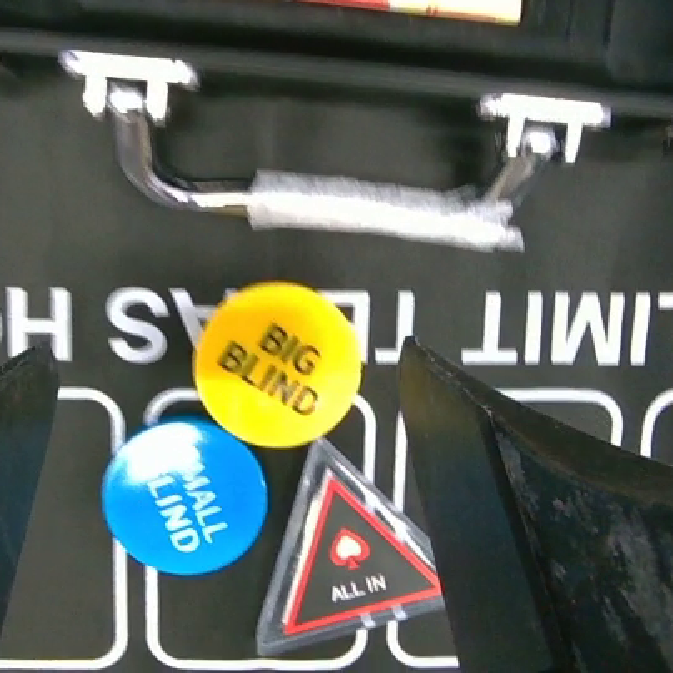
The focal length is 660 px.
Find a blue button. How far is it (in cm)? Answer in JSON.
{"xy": [184, 497], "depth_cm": 20.0}
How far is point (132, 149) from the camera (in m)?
0.170
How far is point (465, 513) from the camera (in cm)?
10.6
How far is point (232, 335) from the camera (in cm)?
19.6
